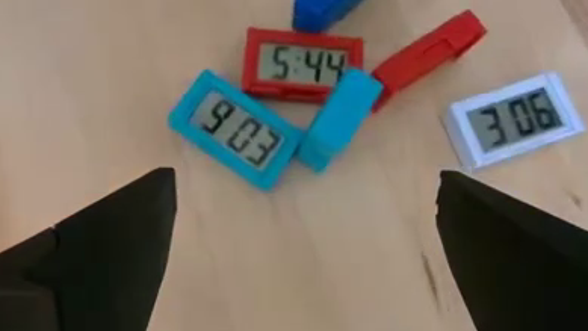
Is the teal clock @ x=235, y=130 positioned on the right or on the left of the white clock @ x=513, y=120, as seen in the image?
(A) right
(B) left
(B)
Toward which side of the frame must the teal block @ x=342, y=118 be moved to get to the white clock @ x=513, y=120? Pick left or right.
(A) left
(B) right
(B)
Quick one: in the image, is the white clock @ x=513, y=120 right of the red clock @ x=301, y=67 or left of it?
(A) right
(B) left
(A)
To land on the white clock @ x=513, y=120, should the red clock @ x=301, y=67 move up or down on screen?
(A) down
(B) up
(A)
